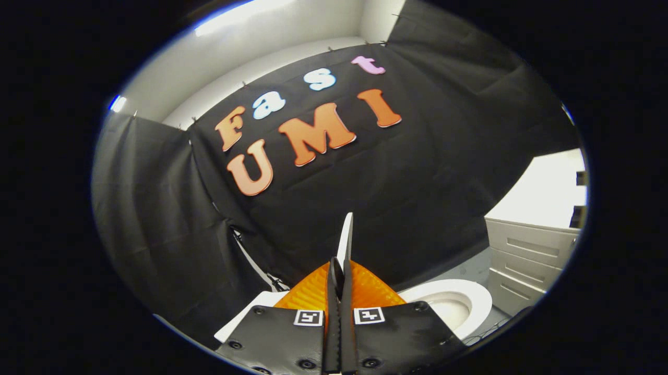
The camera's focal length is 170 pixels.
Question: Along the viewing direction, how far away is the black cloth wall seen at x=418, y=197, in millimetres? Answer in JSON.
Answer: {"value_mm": 950}

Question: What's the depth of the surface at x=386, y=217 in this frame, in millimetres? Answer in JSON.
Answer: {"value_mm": 977}

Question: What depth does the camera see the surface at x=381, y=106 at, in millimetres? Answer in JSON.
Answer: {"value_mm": 909}

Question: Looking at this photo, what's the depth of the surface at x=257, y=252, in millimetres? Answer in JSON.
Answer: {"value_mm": 1162}

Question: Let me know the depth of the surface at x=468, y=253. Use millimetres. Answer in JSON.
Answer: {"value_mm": 936}

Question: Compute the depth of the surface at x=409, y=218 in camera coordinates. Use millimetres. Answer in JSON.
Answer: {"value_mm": 968}

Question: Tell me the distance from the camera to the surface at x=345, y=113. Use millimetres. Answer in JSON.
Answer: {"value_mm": 929}

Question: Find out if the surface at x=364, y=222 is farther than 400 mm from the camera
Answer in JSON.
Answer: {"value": true}

